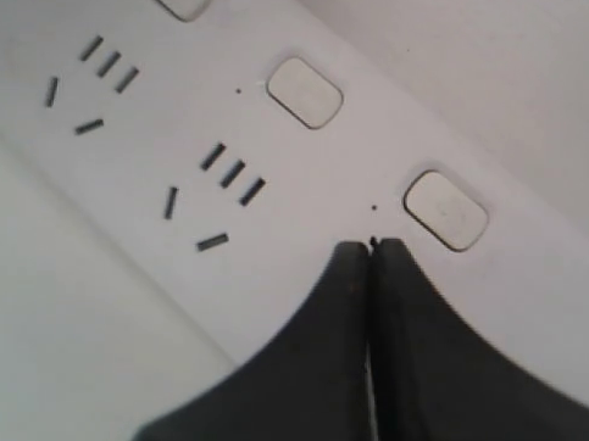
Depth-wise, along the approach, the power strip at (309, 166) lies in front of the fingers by 0.032 meters.
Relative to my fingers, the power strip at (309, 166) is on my left.
